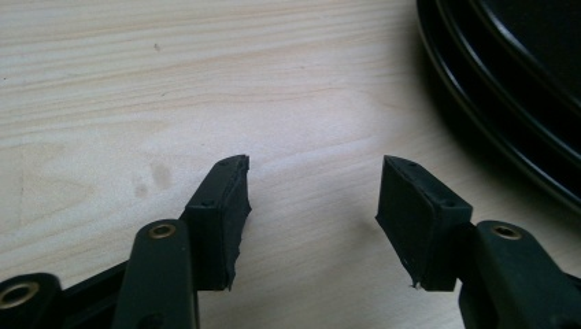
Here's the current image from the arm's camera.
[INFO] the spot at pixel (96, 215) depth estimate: 11 centimeters
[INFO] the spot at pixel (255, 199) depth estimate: 12 centimeters
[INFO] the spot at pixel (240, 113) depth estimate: 13 centimeters
